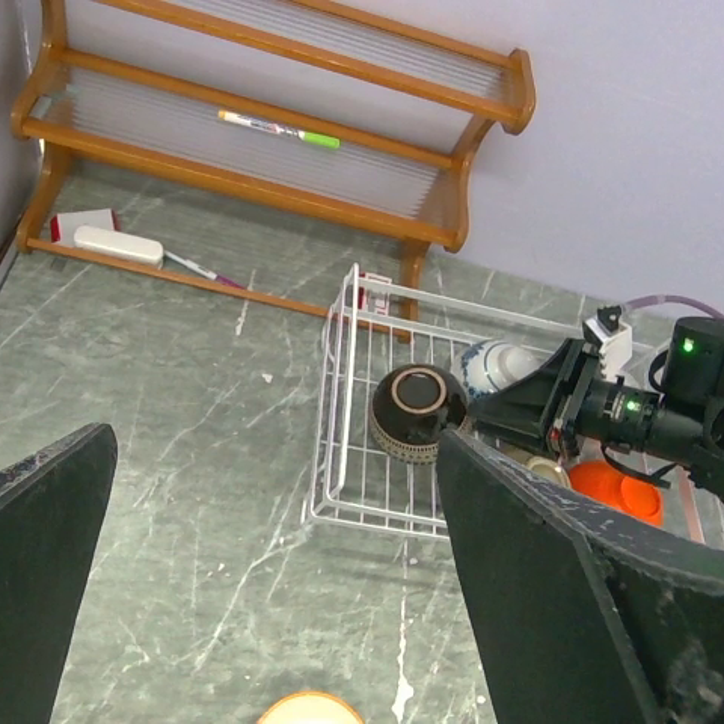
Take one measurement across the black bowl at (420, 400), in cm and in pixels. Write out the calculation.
Real span ≈ 10.8 cm
Edge pixels: (384, 451), (446, 371)
Span in pixels = √((446 - 384)² + (451 - 371)²) = 101 px
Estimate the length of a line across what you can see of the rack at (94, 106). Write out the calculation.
Real span ≈ 50.3 cm
Edge pixels: (12, 125), (477, 148)
Span in pixels = √((477 - 12)² + (148 - 125)²) = 466 px
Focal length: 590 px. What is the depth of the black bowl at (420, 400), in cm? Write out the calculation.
Distance = focal length × real span / span in pixels = 590 × 10.8 / 101 = 63.1 cm
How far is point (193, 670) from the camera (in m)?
0.533
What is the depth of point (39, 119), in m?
0.621
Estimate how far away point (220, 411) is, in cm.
66.4
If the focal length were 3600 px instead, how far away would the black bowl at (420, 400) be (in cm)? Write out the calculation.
Distance = focal length × real span / span in pixels = 3600 × 10.8 / 101 = 385.0 cm
